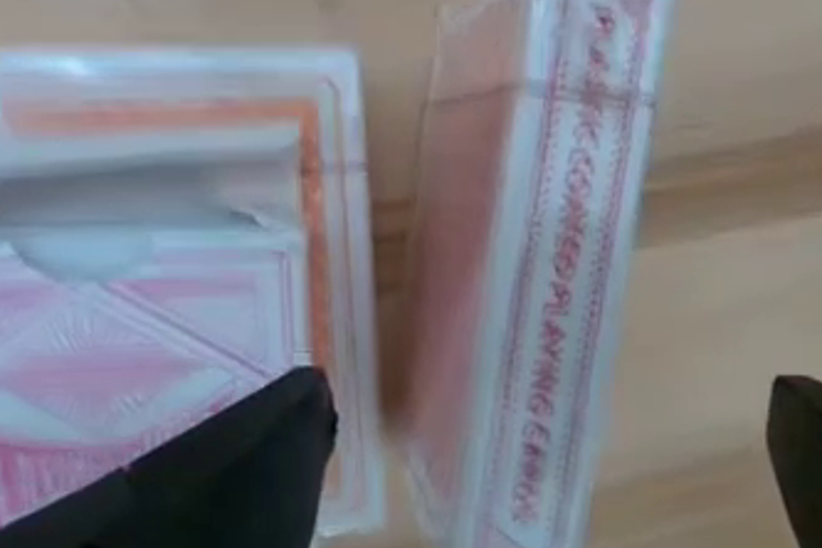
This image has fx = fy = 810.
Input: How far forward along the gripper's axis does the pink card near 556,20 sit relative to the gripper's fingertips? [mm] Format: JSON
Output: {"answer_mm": 12}
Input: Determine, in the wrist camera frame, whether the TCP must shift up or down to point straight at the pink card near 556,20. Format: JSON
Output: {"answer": "up"}
